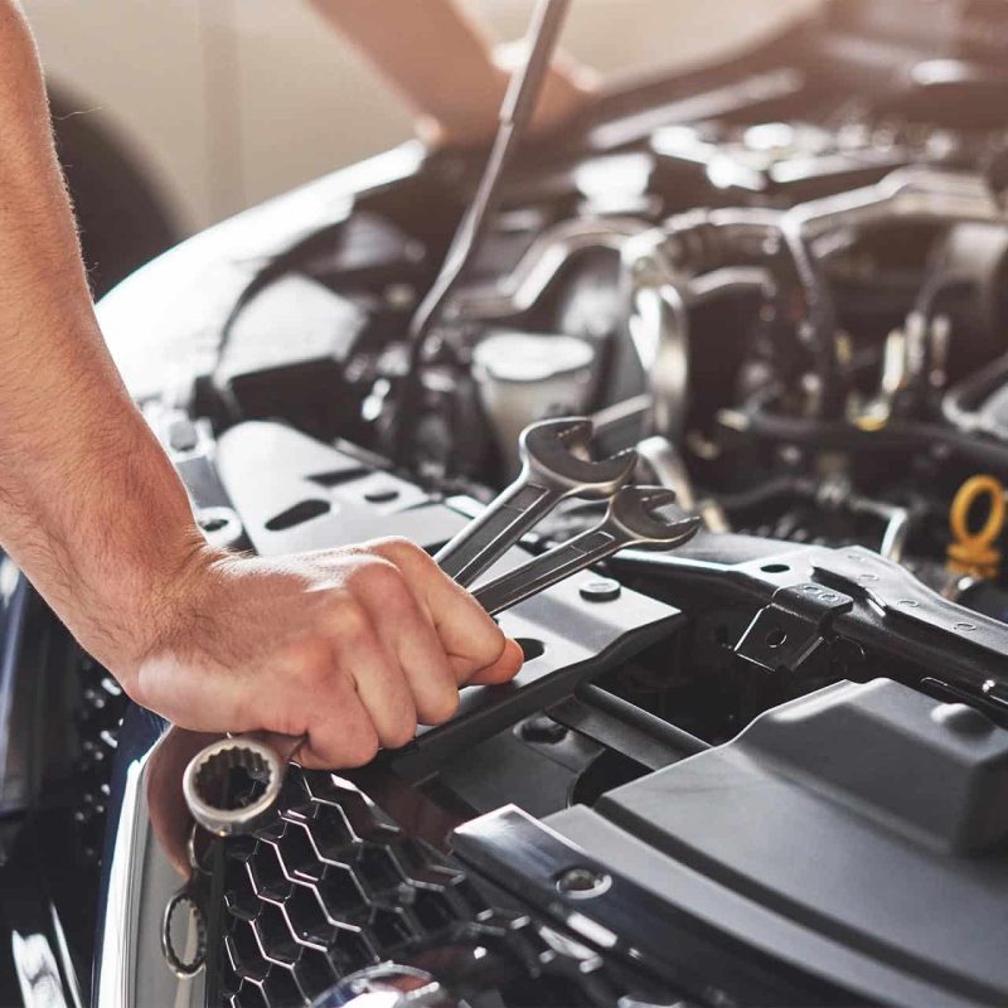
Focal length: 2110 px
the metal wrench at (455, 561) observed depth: 70 centimetres
